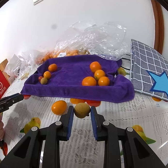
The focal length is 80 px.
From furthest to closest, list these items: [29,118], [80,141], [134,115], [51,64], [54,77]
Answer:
[51,64] > [54,77] > [29,118] > [134,115] > [80,141]

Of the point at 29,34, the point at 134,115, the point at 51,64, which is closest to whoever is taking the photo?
the point at 134,115

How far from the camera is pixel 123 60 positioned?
33.6 centimetres

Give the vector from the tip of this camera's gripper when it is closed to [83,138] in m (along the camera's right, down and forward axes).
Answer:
(0.001, 0.064, 0.004)

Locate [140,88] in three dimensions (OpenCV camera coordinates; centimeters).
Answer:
(15.7, 1.1, 17.9)

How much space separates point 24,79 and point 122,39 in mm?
514

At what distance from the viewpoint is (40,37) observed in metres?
0.465

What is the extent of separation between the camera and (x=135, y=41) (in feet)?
1.021

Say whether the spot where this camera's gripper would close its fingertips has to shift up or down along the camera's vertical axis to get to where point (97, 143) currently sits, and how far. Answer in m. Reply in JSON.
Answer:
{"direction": "down", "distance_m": 0.070}

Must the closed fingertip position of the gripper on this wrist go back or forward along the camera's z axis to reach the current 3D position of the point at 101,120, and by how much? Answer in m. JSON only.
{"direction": "back", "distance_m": 0.044}

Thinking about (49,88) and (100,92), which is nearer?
(100,92)

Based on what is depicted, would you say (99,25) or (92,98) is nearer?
(92,98)

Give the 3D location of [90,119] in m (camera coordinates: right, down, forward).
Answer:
(0.014, 0.077, 0.162)

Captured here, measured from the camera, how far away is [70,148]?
0.375 ft

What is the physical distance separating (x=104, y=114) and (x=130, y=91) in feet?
0.299

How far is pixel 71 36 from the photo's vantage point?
0.413 meters

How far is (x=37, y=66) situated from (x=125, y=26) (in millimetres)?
594

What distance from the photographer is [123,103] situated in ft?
0.590

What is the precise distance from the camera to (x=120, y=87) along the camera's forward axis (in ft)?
0.562

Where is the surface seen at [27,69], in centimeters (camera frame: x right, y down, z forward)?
(-33.1, -8.9, 38.2)

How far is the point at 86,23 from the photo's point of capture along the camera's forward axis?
0.385 meters

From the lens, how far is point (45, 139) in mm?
60

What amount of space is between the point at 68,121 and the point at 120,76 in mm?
178

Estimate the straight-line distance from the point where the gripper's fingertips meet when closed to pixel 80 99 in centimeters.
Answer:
8.1

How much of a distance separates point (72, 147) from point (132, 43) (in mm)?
465

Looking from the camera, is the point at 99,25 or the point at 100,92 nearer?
the point at 100,92
